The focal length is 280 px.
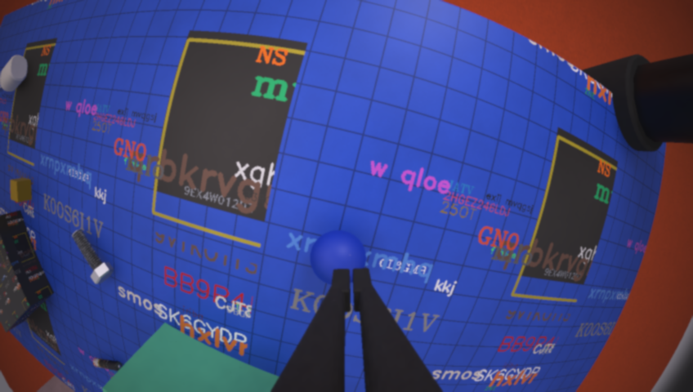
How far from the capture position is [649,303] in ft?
3.753

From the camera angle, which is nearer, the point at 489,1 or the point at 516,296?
the point at 516,296

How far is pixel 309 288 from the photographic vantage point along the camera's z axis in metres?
0.175

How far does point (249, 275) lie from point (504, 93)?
206 millimetres

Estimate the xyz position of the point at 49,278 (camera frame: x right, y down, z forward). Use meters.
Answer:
(-0.319, 0.089, 0.175)

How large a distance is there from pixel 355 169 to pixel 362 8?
10.3 cm

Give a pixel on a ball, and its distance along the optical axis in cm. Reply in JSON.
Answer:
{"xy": [337, 254], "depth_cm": 14.1}

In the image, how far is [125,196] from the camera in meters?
0.165

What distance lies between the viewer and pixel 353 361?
18.4 cm

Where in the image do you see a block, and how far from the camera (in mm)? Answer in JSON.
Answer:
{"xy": [26, 189], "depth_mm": 154}

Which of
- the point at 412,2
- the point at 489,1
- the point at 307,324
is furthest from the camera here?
the point at 489,1

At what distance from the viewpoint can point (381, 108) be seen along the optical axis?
6.29 inches

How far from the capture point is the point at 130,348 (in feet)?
0.605

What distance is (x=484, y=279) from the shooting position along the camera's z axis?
176mm

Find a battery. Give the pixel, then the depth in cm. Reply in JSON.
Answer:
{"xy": [106, 364], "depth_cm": 17.9}

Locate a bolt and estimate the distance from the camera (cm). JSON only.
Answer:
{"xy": [92, 258], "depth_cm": 15.9}

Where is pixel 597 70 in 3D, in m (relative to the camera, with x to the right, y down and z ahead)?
(0.240, -0.120, 0.177)

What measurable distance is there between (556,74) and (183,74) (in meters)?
0.263

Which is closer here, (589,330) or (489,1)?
(589,330)

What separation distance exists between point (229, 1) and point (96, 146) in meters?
0.149

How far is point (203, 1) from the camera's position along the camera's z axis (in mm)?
147
